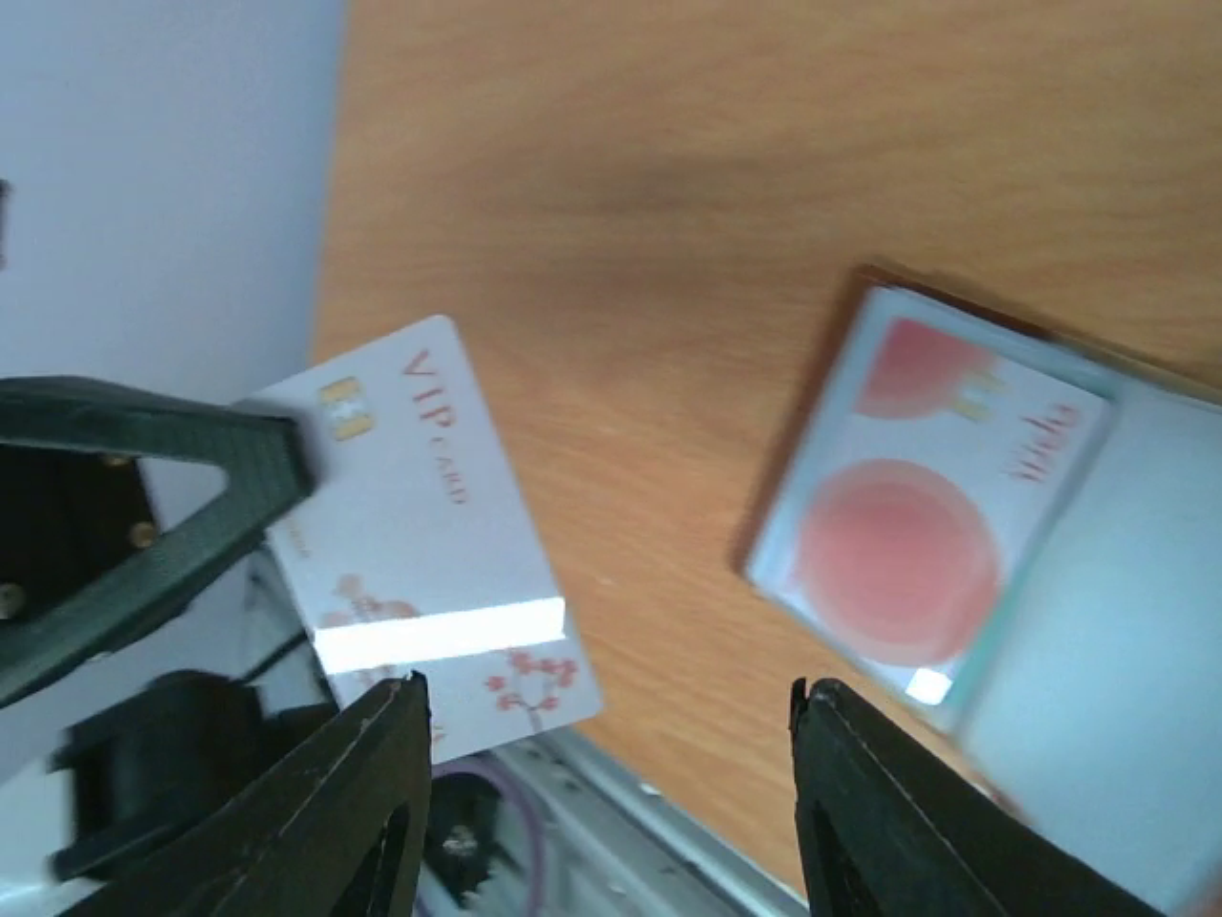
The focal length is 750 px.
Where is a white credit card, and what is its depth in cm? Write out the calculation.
Pixel: (413, 562)
Opposite edges: (332, 361), (486, 746)
Apparent span = sqrt((486 - 332)**2 + (746 - 361)**2) = 415 px
Real span ~ 8.4 cm
Depth = focal length * real span / apparent span = 750 * 8.4 / 415 = 15.2 cm
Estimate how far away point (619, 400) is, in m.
0.30
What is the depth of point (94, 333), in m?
0.55
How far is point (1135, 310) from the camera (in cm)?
16.4
